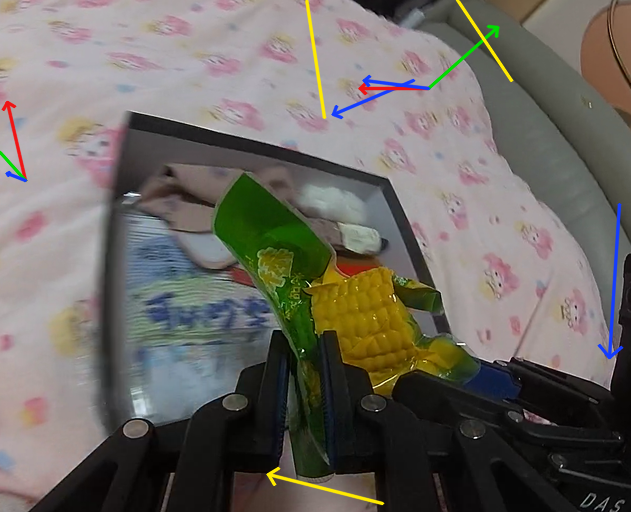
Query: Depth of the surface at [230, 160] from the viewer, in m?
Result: 0.284
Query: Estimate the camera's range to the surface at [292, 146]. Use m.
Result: 0.473
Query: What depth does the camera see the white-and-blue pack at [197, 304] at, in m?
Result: 0.241
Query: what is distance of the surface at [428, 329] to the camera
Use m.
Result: 0.308
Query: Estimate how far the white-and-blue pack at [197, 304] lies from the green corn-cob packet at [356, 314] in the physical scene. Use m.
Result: 0.160
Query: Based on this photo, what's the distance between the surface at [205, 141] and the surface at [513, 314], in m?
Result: 0.504
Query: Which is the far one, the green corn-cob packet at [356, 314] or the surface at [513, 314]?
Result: surface at [513, 314]
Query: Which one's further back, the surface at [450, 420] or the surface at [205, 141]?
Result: surface at [205, 141]
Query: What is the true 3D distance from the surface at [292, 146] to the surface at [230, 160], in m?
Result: 0.208
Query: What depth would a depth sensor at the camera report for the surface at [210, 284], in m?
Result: 0.255
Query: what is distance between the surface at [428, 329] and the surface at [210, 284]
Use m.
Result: 0.214
